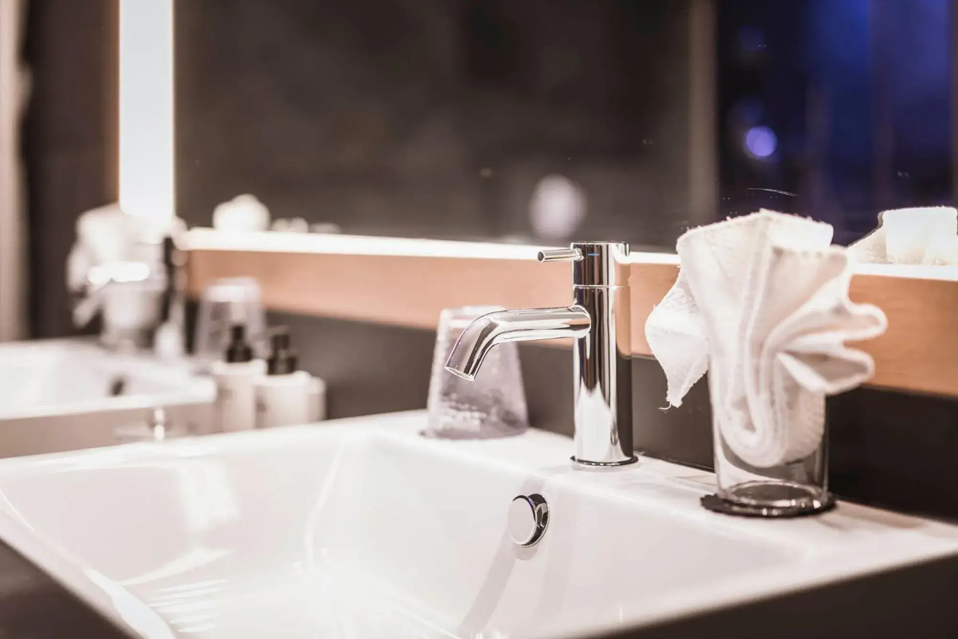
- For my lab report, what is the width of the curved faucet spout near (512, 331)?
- 2.2 cm.
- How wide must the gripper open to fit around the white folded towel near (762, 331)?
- 15.1 cm.
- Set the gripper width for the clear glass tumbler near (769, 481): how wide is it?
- 7.9 cm.
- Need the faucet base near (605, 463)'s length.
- 5.0 cm.
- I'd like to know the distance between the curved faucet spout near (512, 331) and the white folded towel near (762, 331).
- 20.7 cm.
